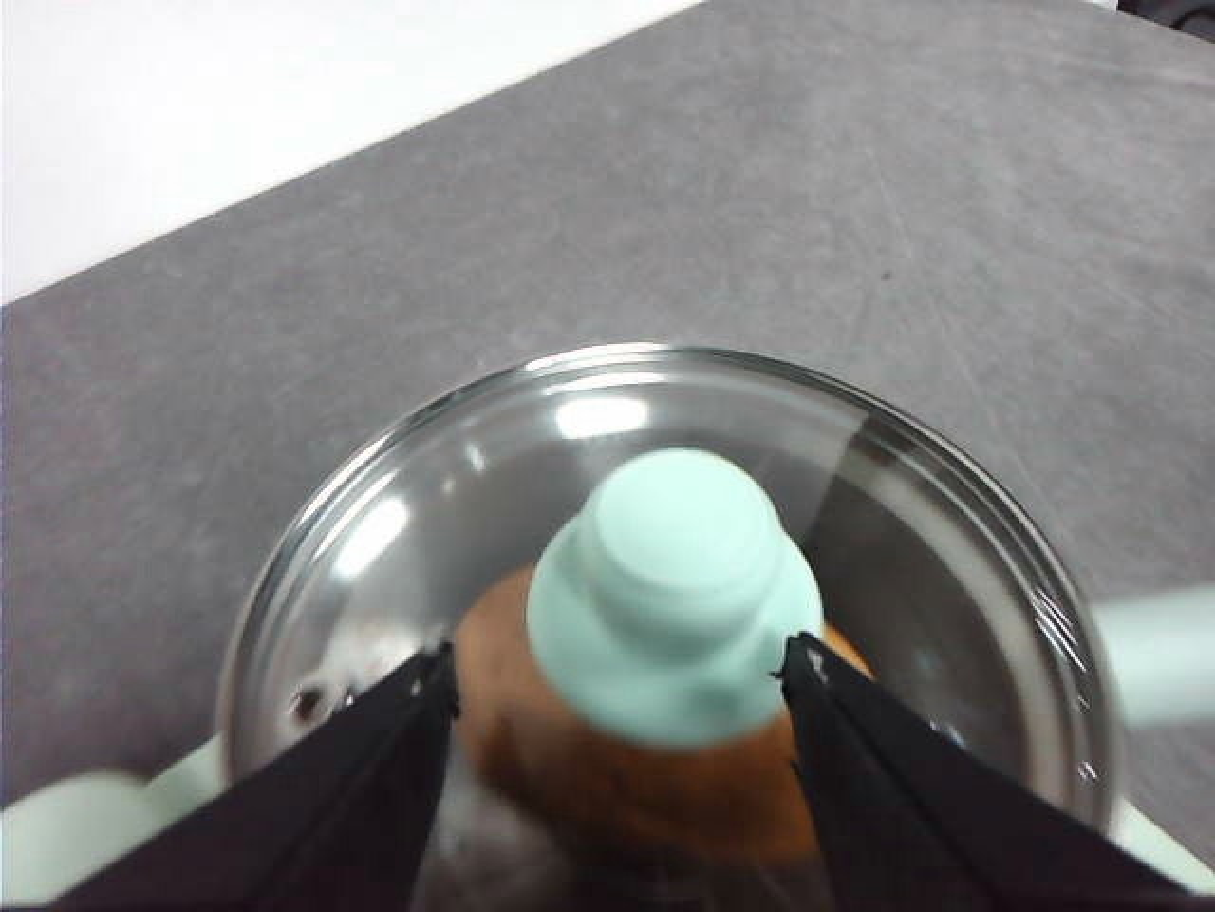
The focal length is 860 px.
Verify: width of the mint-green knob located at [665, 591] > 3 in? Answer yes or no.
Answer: No.
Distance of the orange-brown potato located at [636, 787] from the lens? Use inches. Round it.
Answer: 6 in.
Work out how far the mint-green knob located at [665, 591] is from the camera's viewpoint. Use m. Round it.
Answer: 0.12 m.
